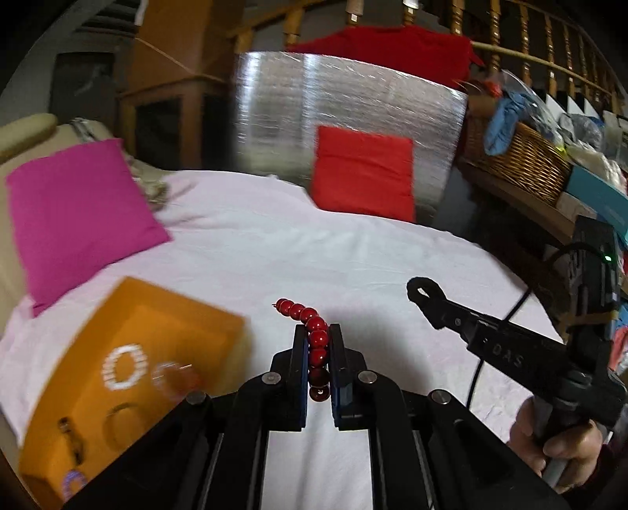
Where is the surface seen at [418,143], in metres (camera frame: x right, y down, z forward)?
(0.456, -0.548, 0.874)

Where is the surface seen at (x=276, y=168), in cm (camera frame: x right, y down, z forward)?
(-16.6, -45.6, 101.6)

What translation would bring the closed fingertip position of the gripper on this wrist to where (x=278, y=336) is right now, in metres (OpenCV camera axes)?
(-0.045, 0.054, 0.179)

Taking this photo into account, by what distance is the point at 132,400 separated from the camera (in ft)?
0.60

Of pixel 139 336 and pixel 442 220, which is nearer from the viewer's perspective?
pixel 139 336

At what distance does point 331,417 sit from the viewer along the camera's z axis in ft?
0.73

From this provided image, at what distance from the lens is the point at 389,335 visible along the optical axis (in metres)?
0.33

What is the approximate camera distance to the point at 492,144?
51.3 cm

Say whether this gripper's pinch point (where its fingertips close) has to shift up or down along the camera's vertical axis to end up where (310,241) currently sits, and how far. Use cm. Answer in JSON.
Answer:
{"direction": "up", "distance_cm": 9.8}

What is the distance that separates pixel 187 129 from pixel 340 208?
0.66 metres

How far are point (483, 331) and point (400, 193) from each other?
83.1 cm

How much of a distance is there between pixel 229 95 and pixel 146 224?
2.456 feet

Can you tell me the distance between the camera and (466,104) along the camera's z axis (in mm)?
701

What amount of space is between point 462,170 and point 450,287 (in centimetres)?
77.3

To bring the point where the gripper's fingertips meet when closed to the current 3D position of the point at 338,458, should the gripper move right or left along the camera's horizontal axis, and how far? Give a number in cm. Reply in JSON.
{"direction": "right", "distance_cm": 2.5}

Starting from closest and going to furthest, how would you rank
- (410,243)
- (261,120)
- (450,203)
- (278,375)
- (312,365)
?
(278,375), (312,365), (410,243), (261,120), (450,203)

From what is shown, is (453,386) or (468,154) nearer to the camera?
(453,386)

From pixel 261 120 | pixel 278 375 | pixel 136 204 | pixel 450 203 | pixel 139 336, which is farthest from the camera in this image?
pixel 450 203

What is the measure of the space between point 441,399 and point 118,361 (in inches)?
13.13

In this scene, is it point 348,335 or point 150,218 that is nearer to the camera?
point 348,335

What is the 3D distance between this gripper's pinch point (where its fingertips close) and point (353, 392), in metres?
0.06

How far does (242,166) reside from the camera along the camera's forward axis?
1014mm

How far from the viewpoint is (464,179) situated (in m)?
0.94

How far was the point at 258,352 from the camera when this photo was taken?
283 millimetres

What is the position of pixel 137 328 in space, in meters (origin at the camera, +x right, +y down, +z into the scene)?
(-0.242, 0.082, 0.262)

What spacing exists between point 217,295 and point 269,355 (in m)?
0.14

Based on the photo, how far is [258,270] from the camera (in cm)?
42.3
